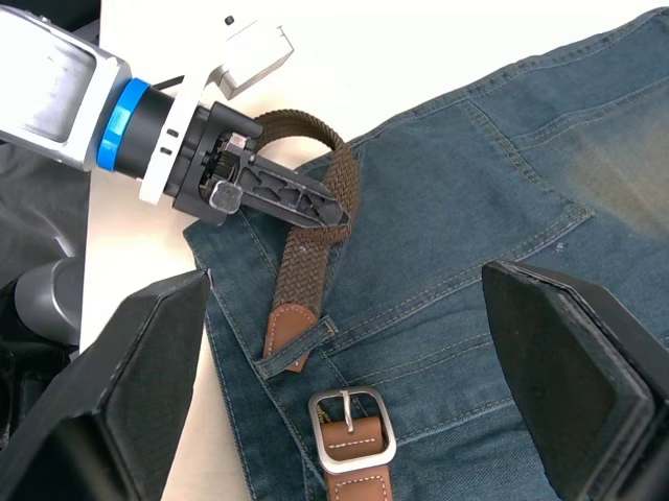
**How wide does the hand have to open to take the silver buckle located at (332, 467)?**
Edge to edge, the silver buckle located at (332, 467) spans 3.8 cm.

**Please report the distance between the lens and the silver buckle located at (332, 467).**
The silver buckle located at (332, 467) has a depth from the camera of 19.6 cm.

